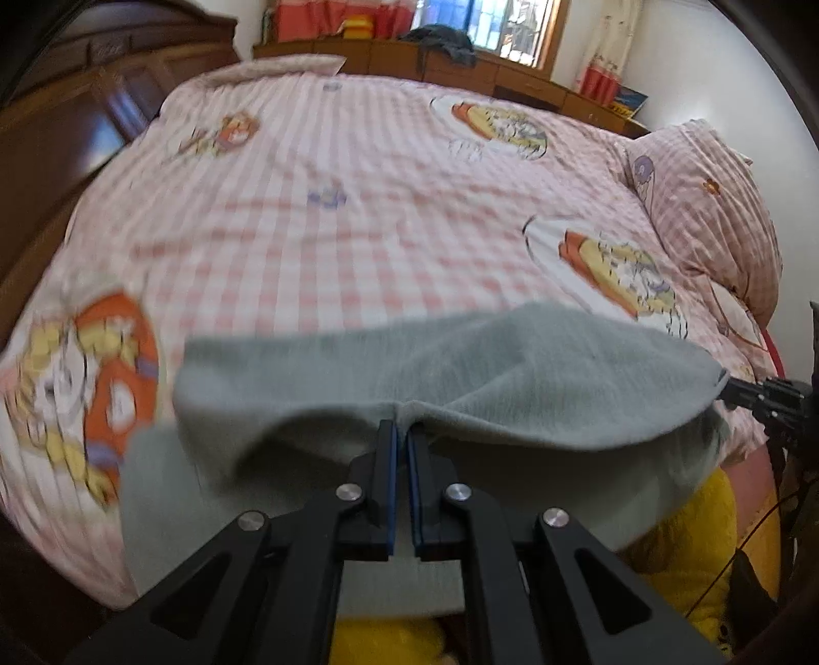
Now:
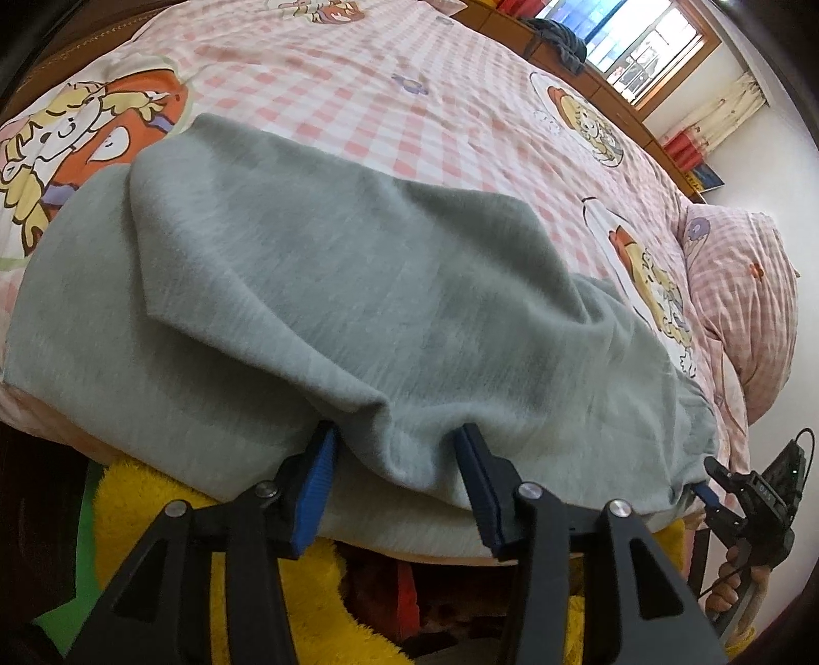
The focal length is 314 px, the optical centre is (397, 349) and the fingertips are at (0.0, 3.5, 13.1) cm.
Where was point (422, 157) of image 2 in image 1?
[362, 300]
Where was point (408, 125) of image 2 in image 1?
[340, 262]
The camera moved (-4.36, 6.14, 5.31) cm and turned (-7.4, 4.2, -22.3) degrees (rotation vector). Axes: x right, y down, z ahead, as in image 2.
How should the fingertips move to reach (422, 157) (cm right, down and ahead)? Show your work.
In image 1: (362, 300)
Lens distortion: too large to triangulate
Estimated depth ≈ 21.1 cm
Right of the camera ≈ 1.9 cm
Down from the camera ≈ -15.0 cm
From the fingertips = (right, down, depth) - fingertips = (1.9, -15.0, 21.1) - (0.0, 3.5, 13.1) = (1.9, -18.5, 8.0) cm
Between the fingers? no
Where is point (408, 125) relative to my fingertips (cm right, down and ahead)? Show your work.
In image 1: (340, 262)
Lens distortion: too large to triangulate
Estimated depth ≈ 23.3 cm
Right of the camera ≈ 1.1 cm
Down from the camera ≈ -20.5 cm
From the fingertips = (right, down, depth) - fingertips = (1.1, -20.5, 23.3) - (0.0, 3.5, 13.1) = (1.1, -24.0, 10.2) cm
Between the fingers? no
